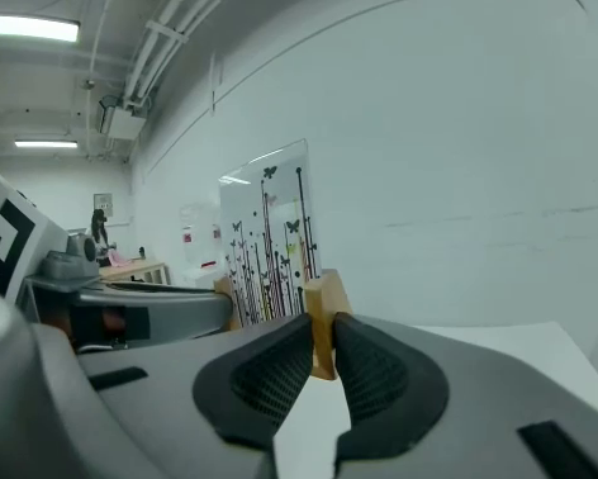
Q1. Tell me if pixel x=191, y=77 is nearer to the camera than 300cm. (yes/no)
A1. Yes

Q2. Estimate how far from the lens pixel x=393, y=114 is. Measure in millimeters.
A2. Around 609mm.

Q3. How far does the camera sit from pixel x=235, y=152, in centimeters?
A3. Looks like 121.9cm.

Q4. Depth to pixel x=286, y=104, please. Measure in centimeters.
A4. Roughly 90.9cm from the viewpoint.

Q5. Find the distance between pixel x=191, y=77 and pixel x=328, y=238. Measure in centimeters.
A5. I'd say 236.2cm.

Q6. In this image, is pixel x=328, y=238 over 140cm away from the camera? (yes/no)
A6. No

